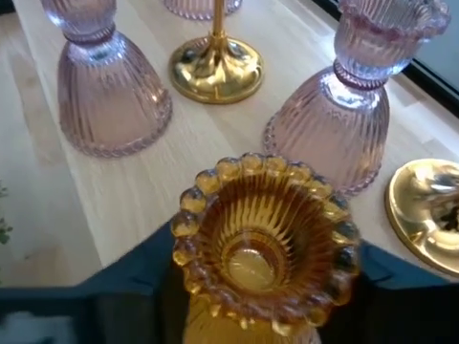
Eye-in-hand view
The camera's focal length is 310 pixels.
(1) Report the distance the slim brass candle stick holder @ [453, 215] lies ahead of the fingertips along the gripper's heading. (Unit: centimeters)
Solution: 4cm forward.
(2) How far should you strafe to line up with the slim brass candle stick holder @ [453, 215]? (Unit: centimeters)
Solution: 10cm to the right, more or less.
